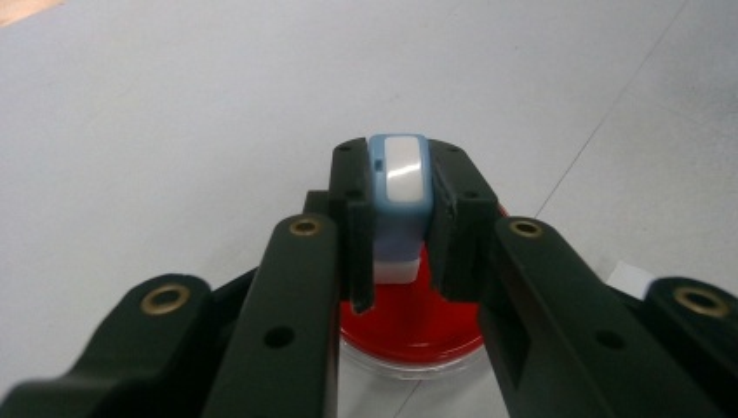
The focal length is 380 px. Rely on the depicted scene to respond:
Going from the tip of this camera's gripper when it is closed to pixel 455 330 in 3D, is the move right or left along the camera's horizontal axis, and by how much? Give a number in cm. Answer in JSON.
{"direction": "right", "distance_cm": 2.2}

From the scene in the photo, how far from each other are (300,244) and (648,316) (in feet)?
0.192

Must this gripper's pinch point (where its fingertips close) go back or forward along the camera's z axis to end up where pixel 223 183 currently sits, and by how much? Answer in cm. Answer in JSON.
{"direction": "forward", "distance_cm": 5.2}

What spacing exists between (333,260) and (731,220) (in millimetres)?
179

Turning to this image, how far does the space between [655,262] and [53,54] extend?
304 mm

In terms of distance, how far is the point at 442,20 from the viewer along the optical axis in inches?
8.86

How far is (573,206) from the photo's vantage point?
157 millimetres

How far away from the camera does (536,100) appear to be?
190mm

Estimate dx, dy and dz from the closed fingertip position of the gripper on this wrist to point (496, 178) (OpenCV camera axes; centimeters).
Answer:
(5.1, -0.9, 5.6)

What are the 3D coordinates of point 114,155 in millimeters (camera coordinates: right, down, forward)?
(-114, -24, 167)

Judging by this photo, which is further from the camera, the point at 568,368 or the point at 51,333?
the point at 51,333

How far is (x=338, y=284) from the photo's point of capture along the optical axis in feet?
0.213

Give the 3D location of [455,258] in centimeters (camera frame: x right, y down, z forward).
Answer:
(1.8, 1.1, 8.1)

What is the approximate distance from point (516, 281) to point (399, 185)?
0.127 feet

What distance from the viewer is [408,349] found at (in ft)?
0.366

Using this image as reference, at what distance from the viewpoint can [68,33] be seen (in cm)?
21.1

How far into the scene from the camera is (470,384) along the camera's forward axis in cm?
12.0

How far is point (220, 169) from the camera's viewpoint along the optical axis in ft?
0.537

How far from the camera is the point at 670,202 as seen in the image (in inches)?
6.21

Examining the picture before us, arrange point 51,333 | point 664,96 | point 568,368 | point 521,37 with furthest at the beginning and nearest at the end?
point 521,37
point 664,96
point 51,333
point 568,368

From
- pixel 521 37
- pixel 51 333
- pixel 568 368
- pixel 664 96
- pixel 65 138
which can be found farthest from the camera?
pixel 521 37

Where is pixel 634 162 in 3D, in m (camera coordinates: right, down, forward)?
(0.120, -0.021, 0.169)

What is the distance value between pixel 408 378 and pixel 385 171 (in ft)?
0.227

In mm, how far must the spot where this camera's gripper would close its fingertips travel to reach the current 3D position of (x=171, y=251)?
90

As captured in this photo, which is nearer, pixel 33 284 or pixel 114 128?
pixel 33 284

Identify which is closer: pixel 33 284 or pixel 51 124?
pixel 33 284
